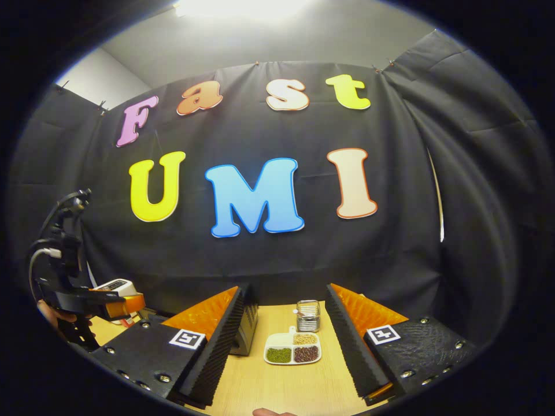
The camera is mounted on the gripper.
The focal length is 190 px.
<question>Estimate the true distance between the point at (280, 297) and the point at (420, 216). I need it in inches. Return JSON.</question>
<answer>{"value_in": 27.5}</answer>
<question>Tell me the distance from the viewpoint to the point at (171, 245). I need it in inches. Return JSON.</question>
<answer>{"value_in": 26.0}</answer>
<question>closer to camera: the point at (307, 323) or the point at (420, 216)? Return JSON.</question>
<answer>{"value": "point at (307, 323)"}</answer>
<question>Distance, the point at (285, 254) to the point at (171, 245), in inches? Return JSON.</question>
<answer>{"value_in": 18.4}</answer>
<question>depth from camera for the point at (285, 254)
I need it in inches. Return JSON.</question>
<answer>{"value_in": 26.0}</answer>
